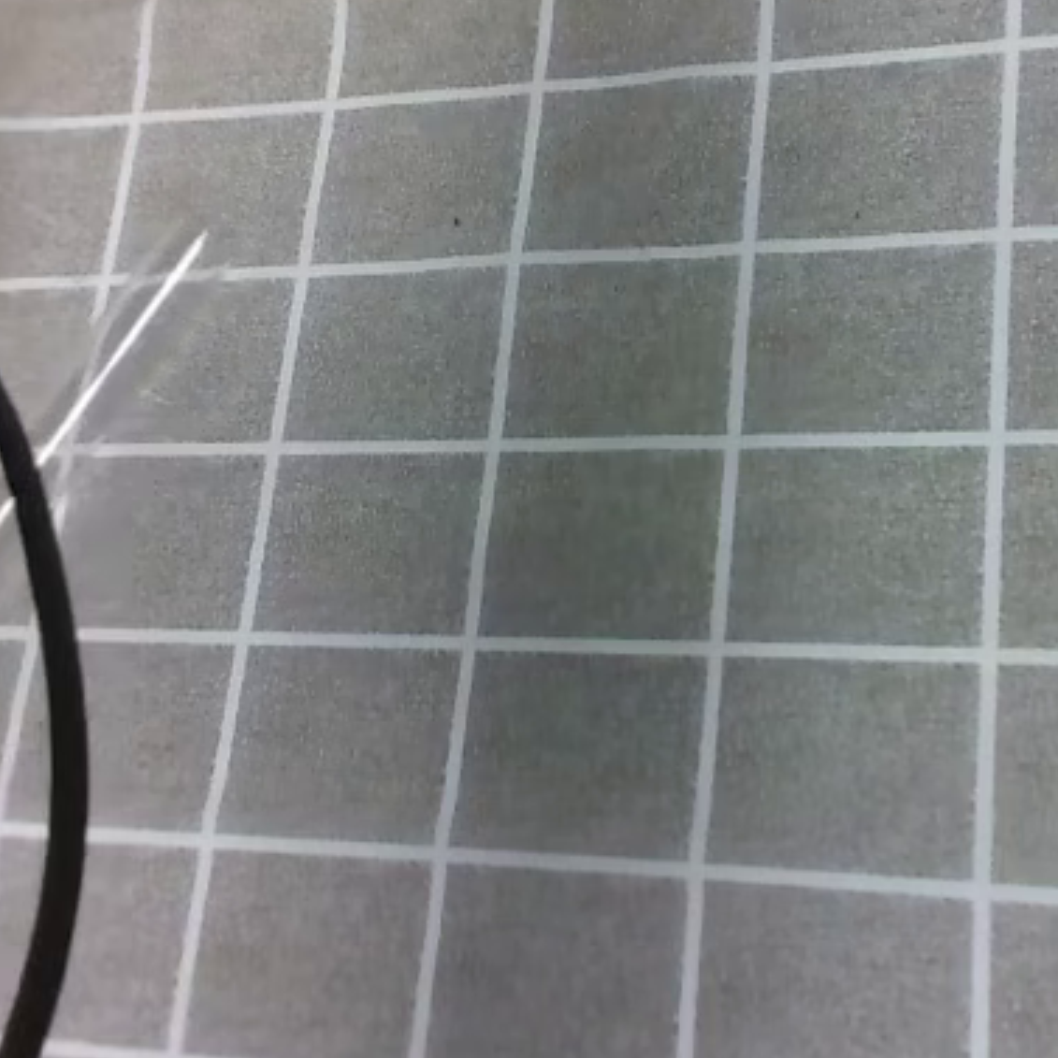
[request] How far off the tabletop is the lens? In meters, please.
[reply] The camera is at 0.285 m.
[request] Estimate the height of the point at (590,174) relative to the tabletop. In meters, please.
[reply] Its height is 0.000 m.
